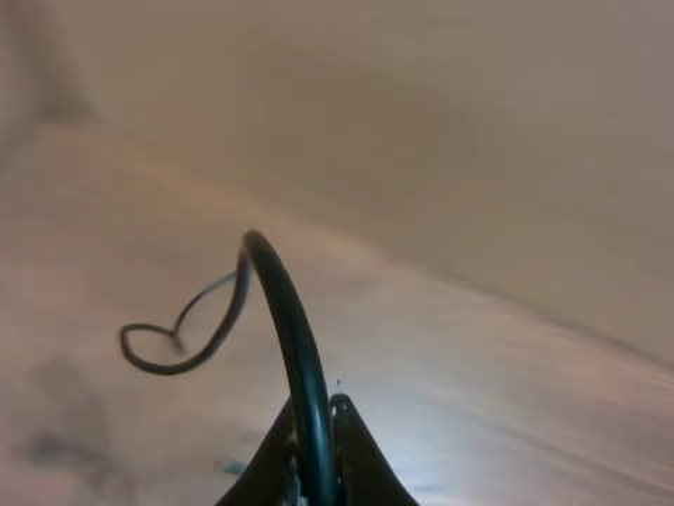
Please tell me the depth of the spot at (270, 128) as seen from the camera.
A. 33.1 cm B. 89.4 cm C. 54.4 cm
C
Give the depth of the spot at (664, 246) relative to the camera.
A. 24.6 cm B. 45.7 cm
B
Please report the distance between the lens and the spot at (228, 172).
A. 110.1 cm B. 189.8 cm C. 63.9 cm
C
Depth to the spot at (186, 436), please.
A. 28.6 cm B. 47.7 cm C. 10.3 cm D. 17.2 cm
B
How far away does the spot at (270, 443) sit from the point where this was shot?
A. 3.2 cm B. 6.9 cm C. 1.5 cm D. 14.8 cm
B
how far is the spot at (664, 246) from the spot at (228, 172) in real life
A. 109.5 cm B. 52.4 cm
B
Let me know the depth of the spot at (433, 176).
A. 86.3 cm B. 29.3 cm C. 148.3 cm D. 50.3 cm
D
